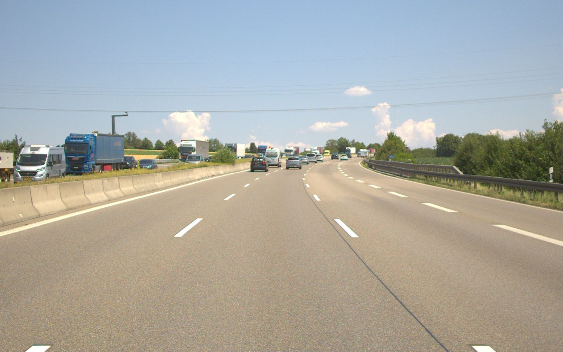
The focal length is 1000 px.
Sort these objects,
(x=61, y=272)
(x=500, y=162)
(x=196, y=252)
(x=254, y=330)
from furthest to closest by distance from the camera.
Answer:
(x=500, y=162), (x=196, y=252), (x=61, y=272), (x=254, y=330)

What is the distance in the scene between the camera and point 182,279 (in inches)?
510

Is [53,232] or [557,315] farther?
[53,232]

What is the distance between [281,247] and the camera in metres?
17.7

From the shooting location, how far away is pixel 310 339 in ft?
28.6

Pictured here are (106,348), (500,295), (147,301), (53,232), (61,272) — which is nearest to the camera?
(106,348)

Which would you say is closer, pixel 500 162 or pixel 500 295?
pixel 500 295

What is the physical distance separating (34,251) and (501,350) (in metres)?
10.2

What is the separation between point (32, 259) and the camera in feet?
50.5

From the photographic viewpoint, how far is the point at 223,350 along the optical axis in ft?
26.6

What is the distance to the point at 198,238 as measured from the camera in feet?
64.8

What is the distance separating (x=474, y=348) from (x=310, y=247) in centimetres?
946

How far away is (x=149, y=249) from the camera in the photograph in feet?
56.7

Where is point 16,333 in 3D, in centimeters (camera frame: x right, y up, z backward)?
(-232, -141, -886)

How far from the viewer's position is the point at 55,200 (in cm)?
2762

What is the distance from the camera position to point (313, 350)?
27.1ft

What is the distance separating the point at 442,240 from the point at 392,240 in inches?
38.4

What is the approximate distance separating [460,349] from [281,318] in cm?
207

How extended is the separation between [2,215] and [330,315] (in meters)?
13.8

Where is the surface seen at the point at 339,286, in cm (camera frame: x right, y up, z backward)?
(74, -140, -1243)

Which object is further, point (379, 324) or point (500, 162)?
point (500, 162)

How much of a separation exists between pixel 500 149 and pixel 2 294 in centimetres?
5584

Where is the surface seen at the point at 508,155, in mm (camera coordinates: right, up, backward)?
(14555, 1057, -63913)
